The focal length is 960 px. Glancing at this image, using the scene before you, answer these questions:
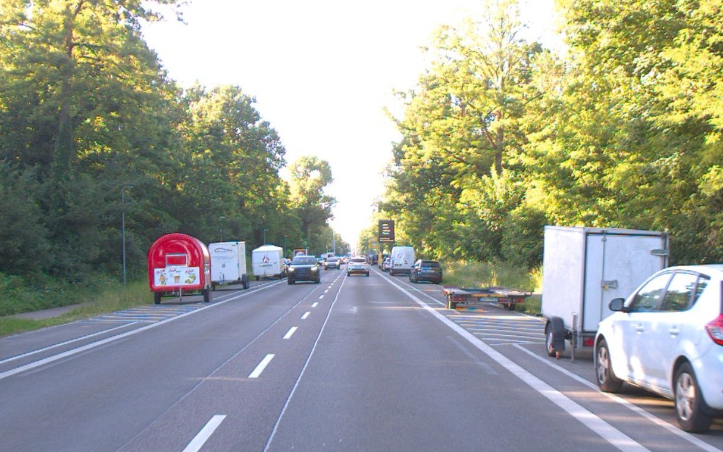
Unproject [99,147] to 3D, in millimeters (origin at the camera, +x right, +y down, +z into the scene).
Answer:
(-14519, -4121, 53563)

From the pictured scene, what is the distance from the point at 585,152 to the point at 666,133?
990cm

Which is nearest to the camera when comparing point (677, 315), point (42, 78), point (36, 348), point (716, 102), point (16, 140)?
point (677, 315)

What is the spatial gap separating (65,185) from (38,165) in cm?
162

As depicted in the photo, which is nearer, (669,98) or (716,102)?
(716,102)

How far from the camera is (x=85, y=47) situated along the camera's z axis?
42238 millimetres

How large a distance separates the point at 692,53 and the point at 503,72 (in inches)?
1948

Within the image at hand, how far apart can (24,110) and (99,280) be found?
8395 mm

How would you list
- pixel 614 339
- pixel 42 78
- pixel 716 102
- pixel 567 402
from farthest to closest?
pixel 42 78
pixel 716 102
pixel 614 339
pixel 567 402

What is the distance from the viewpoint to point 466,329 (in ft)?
70.2

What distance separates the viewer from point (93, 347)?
58.3 feet

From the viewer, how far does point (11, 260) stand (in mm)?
36464

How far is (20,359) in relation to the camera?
15.9 meters

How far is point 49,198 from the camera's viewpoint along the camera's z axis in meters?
45.2

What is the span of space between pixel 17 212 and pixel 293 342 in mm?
22915

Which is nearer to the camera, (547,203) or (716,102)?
(716,102)

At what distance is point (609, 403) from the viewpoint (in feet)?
34.2

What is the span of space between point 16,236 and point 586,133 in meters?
22.8

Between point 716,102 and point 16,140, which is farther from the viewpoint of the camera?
point 16,140

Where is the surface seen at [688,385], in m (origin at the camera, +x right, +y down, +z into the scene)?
(3.03, 1.41, 8.82)

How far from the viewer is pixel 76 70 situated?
130 ft

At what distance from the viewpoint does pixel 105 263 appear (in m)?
53.8

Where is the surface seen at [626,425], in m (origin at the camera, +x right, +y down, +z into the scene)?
(2.50, 1.79, 8.99)
